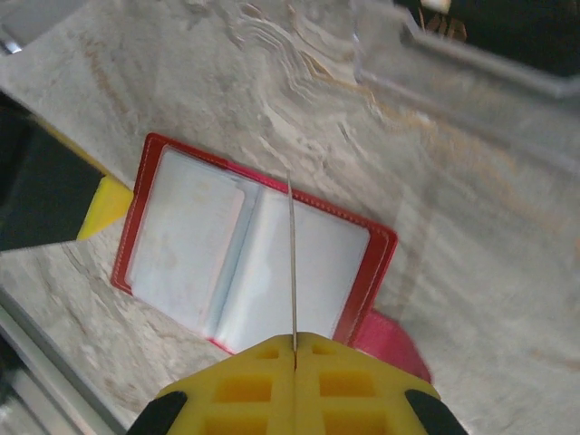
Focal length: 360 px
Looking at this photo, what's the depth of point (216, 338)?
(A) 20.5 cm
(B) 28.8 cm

A

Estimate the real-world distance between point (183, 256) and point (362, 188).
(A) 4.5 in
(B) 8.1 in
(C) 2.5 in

A

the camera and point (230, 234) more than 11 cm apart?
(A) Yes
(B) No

A

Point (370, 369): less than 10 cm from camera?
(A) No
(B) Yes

B

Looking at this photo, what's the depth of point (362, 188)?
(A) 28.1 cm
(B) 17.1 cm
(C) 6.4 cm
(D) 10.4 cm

B

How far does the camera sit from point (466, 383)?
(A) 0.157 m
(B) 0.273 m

A

